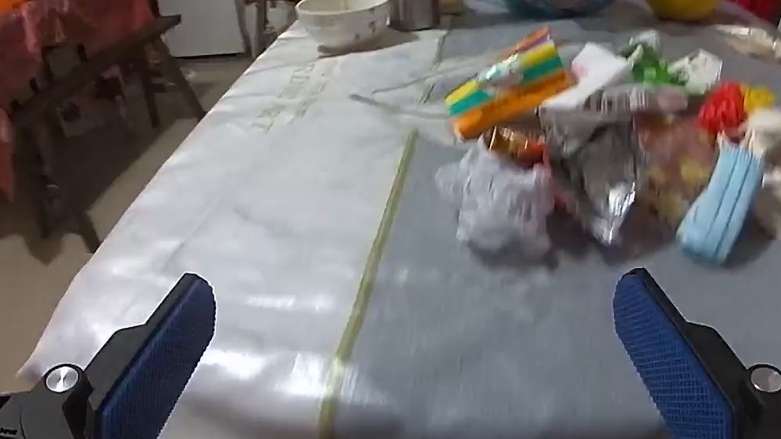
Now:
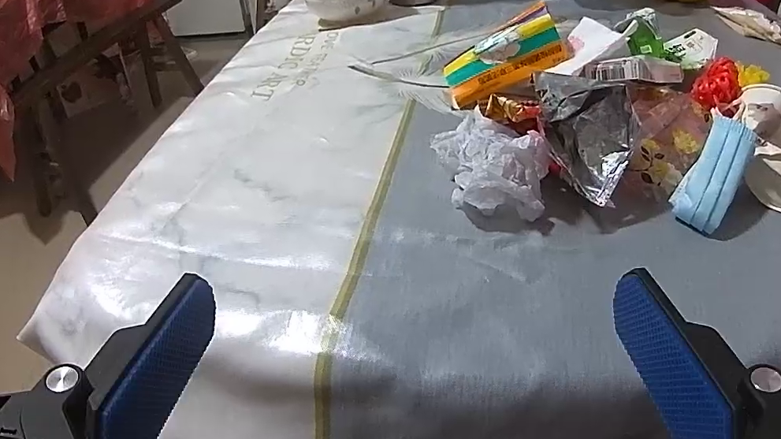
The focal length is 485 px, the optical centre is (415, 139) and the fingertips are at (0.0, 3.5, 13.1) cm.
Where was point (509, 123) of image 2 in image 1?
[514, 157]
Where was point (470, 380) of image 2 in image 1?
[478, 421]
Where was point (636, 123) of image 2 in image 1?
[642, 153]
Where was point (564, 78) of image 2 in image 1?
[570, 112]
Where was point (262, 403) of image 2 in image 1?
out of view
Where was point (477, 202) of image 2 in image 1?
[483, 240]
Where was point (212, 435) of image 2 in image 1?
out of view
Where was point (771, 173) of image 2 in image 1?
[779, 201]
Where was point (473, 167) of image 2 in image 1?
[477, 203]
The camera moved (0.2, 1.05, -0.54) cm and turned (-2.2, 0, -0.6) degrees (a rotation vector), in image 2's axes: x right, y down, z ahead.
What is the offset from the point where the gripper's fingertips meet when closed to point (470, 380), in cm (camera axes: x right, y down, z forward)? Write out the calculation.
Same point in image 1: (478, 421)
Lens distortion: too large to triangulate
Depth by eye ≈ 19.8 cm
Right of the camera ≈ 2.4 cm
Down from the camera ≈ 10.8 cm
From the fingertips = (right, down, depth) − fingertips = (2.4, 10.8, 19.8) − (0.0, 3.5, 13.1) = (2.4, 7.3, 6.7) cm
If I closed now, would that point be between the fingertips? no
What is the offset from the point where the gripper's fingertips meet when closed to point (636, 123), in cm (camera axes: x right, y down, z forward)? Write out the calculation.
Same point in image 1: (642, 153)
Lens distortion: too large to triangulate
Depth by eye ≈ 26.9 cm
Right of the camera ≈ 13.2 cm
Down from the camera ≈ -1.0 cm
From the fingertips = (right, down, depth) − fingertips = (13.2, -1.0, 26.9) − (0.0, 3.5, 13.1) = (13.2, -4.5, 13.8) cm
If I closed now, would that point be between the fingertips? no
